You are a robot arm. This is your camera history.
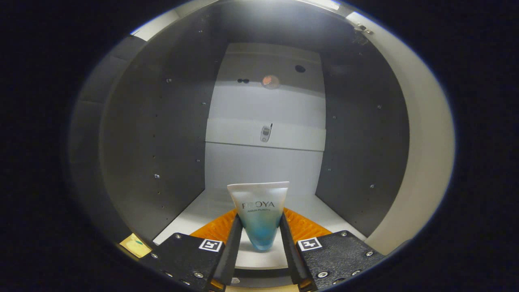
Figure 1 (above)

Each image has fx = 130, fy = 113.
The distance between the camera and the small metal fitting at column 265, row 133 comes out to 328 mm.
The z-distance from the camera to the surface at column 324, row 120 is 337 mm.
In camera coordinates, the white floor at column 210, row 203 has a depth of 272 mm.
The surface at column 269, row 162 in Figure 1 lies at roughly 334 mm from the camera.
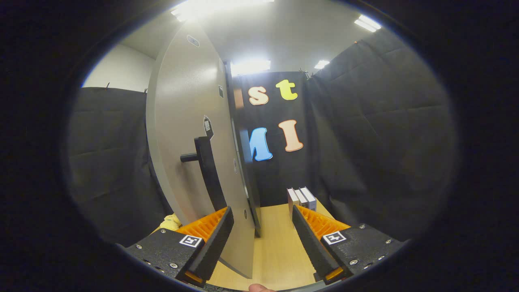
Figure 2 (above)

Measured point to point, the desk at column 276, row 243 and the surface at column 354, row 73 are 1163 mm apart.
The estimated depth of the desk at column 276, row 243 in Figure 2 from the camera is 472 mm.
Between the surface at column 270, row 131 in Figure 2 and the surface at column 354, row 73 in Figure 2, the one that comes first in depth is the surface at column 354, row 73 in Figure 2.
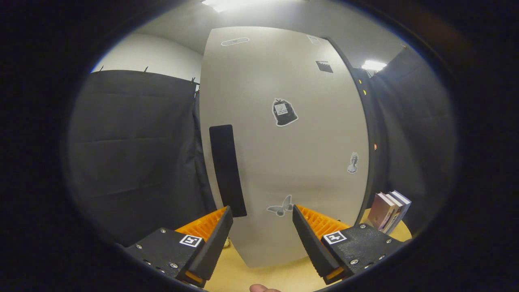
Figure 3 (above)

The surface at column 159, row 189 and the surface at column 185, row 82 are 1052 mm apart.
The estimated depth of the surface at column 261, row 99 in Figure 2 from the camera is 1033 mm.
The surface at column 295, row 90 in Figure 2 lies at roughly 1045 mm from the camera.
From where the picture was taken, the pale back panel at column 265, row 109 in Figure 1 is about 326 mm away.
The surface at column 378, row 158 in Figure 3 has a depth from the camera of 705 mm.
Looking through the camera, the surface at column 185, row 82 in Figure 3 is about 929 mm away.
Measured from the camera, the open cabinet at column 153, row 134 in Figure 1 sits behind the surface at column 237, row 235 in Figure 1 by 48 mm.
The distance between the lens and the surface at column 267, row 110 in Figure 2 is 1040 mm.
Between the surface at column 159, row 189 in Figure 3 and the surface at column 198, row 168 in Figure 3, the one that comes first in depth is the surface at column 159, row 189 in Figure 3.
